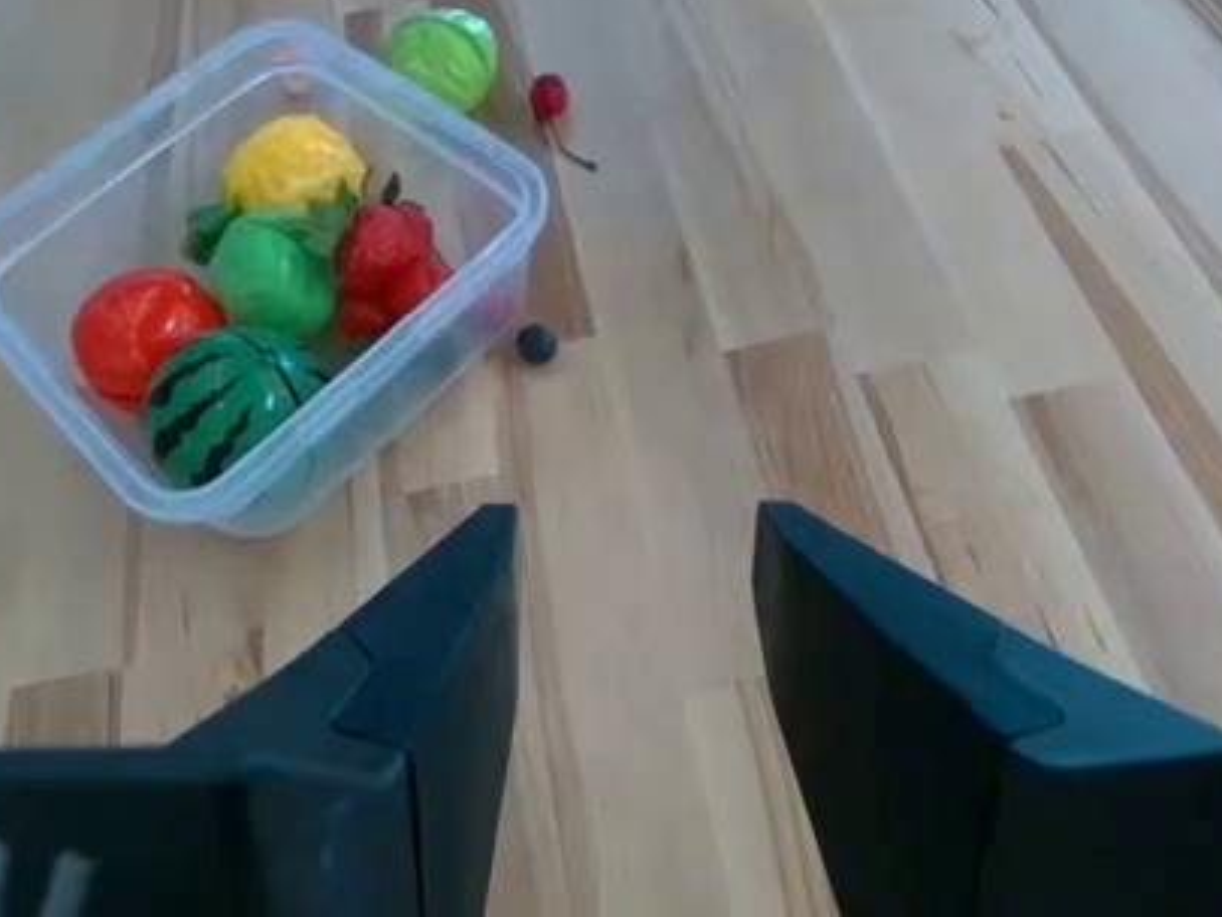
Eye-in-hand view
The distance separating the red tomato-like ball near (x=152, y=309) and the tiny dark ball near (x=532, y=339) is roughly 13.9 cm.
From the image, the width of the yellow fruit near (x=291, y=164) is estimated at 5.6 cm.
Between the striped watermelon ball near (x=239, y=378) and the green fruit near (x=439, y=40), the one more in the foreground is the striped watermelon ball.
